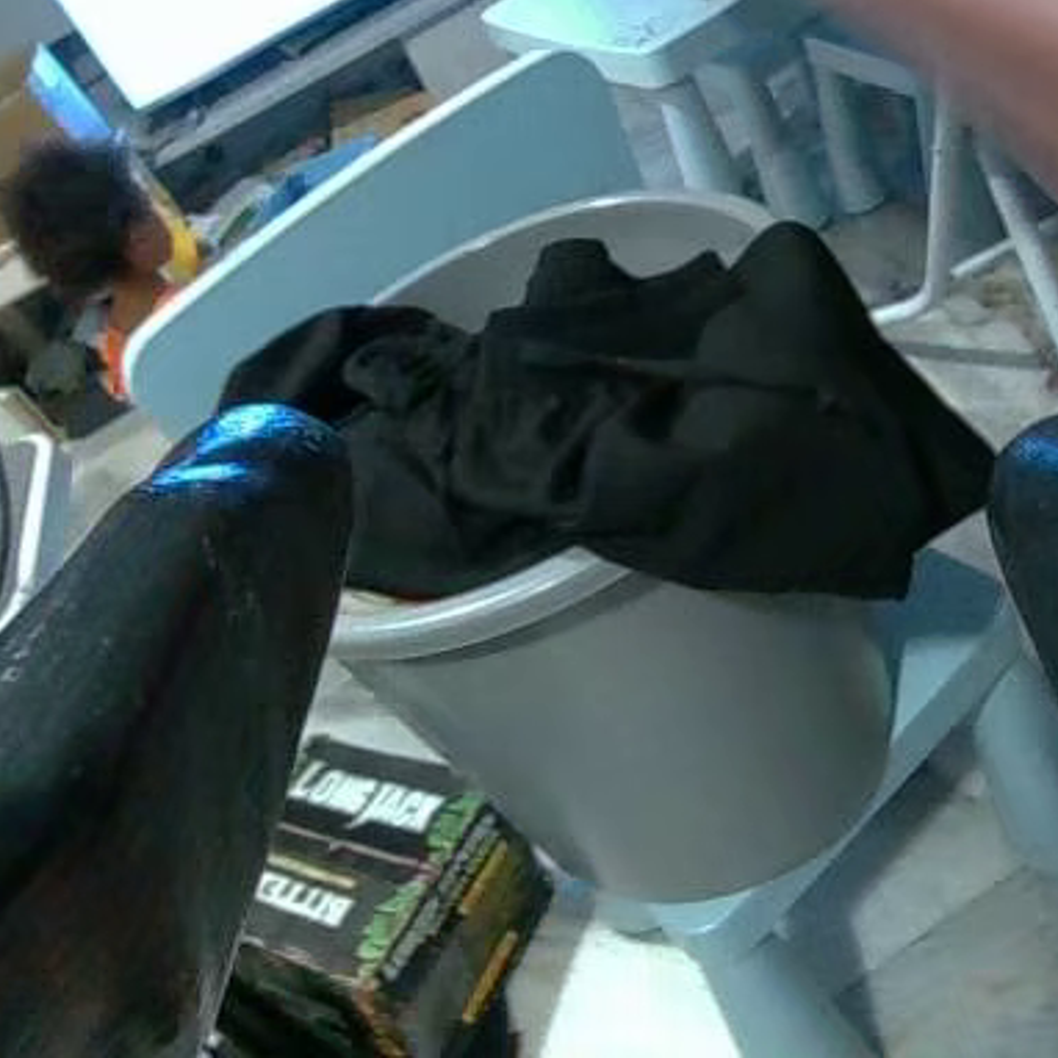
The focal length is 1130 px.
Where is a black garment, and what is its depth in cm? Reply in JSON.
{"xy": [710, 422], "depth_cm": 41.5}
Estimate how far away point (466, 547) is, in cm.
43.5
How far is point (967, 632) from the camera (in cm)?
72.3
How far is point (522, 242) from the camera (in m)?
0.702
